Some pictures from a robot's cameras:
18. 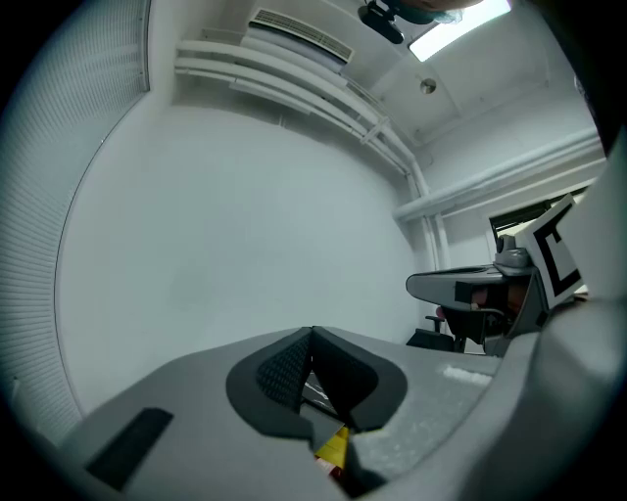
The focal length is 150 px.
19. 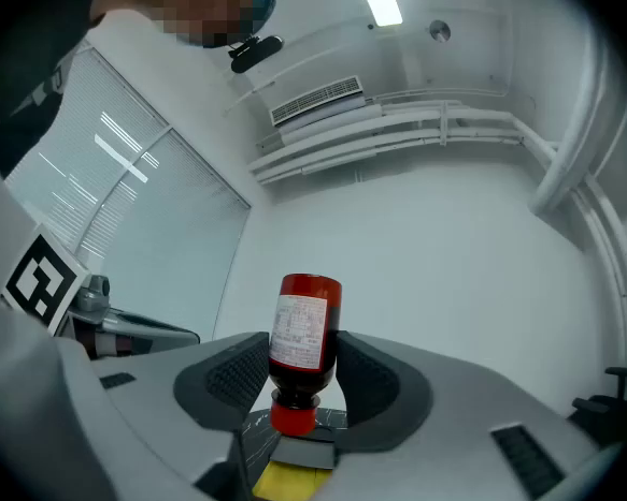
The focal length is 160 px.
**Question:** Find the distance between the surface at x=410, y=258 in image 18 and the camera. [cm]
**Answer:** Approx. 190.3 cm

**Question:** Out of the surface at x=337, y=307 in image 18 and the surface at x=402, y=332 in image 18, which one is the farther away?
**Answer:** The surface at x=402, y=332 in image 18

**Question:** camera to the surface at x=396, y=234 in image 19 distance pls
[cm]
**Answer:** Approx. 120.3 cm

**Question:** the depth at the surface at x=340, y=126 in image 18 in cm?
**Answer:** Approx. 132.1 cm

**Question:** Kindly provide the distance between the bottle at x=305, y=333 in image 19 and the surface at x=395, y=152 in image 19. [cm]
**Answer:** Approx. 222.4 cm

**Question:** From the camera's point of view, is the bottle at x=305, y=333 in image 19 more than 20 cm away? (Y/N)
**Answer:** N

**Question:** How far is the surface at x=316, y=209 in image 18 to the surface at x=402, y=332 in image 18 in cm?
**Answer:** Approx. 169.3 cm

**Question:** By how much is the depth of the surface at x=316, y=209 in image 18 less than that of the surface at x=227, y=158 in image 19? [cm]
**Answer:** 27.3 cm

